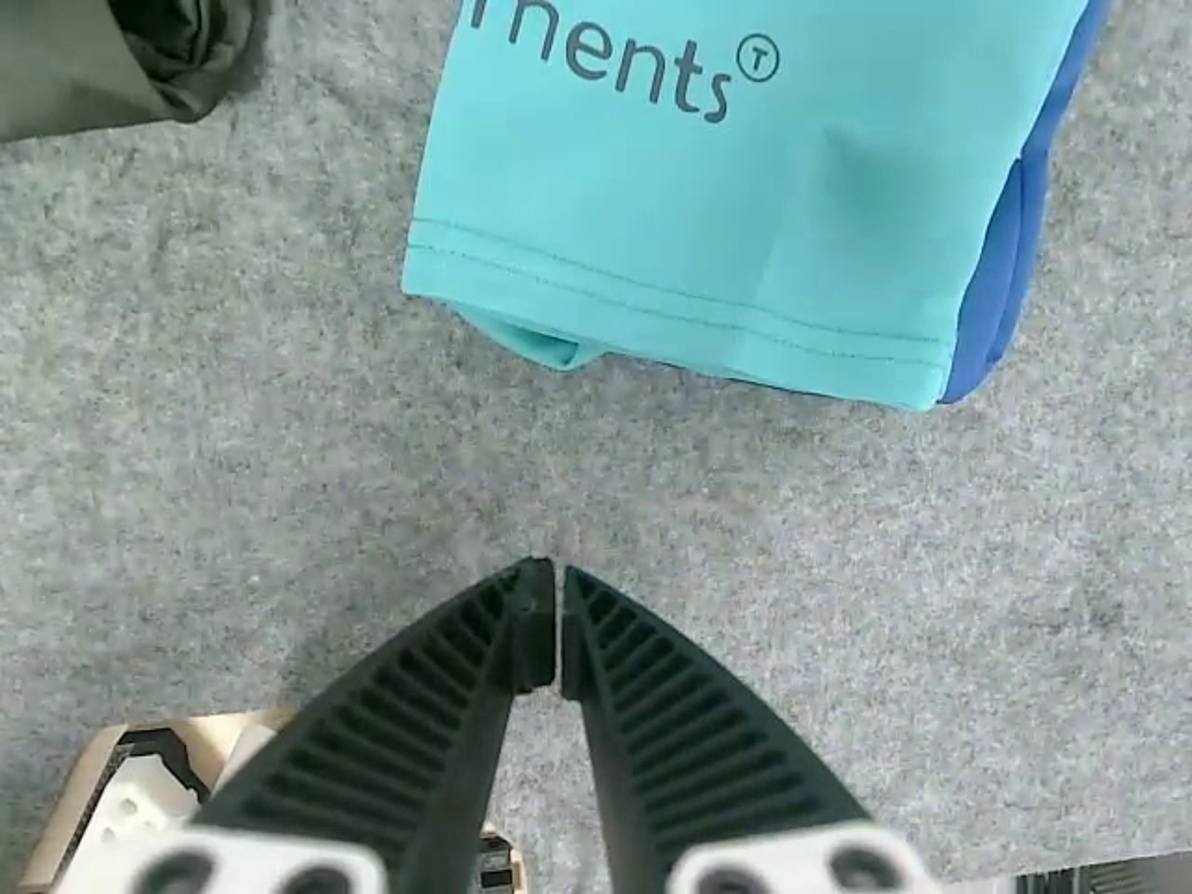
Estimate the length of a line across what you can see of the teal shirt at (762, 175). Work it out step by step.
Physical size: about 16.3 cm
Opposite edges: (429, 137), (1042, 208)
Apparent size = sqrt((1042 - 429)^2 + (208 - 137)^2) = 617 px
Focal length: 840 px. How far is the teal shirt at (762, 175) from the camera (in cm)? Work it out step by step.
Distance from the camera = focal length * physical size / apparent size = 840 * 16.3 / 617 = 22.2 cm
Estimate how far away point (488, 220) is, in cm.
19.5
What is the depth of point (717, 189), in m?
0.211
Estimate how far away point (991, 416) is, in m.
0.276
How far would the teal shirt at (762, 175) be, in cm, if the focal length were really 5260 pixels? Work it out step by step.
Distance from the camera = focal length * physical size / apparent size = 5260 * 16.3 / 617 = 139.0 cm
